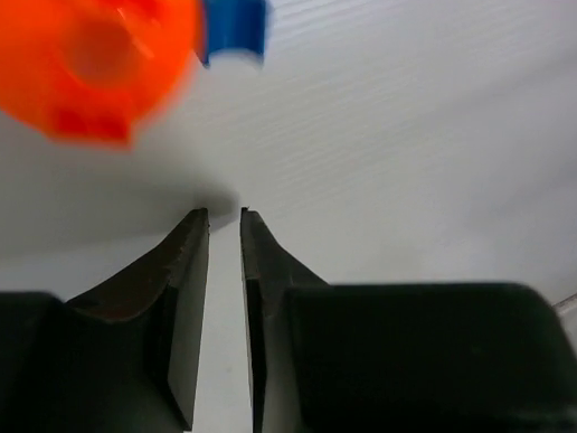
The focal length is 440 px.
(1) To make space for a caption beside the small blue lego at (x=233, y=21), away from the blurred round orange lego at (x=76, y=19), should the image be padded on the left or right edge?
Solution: Right
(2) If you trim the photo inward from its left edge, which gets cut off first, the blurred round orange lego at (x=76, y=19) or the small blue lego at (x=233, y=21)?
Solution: The blurred round orange lego
